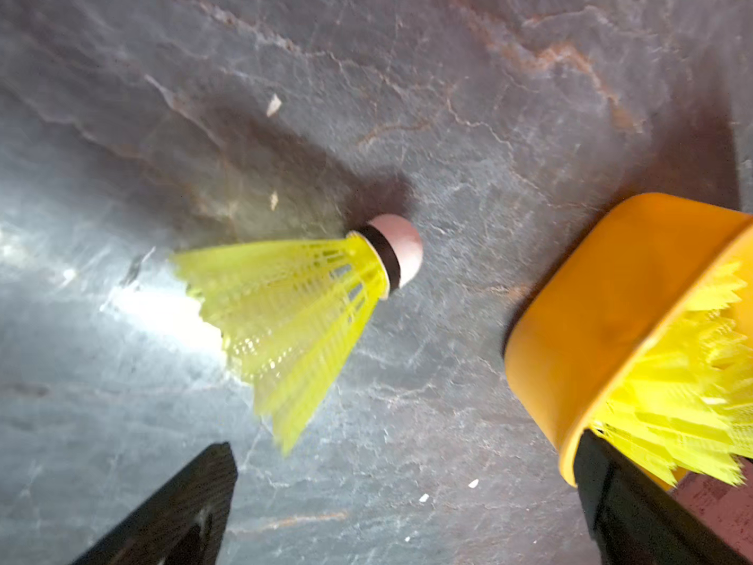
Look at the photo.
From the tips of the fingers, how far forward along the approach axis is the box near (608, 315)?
It's 7.7 cm.
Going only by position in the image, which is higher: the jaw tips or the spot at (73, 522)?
In the image, the jaw tips appear higher than the spot at (73, 522).
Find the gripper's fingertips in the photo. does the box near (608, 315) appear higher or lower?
The box near (608, 315) is higher in the photo.
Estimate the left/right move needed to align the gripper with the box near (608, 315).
Looks like 9.6 cm to the right.
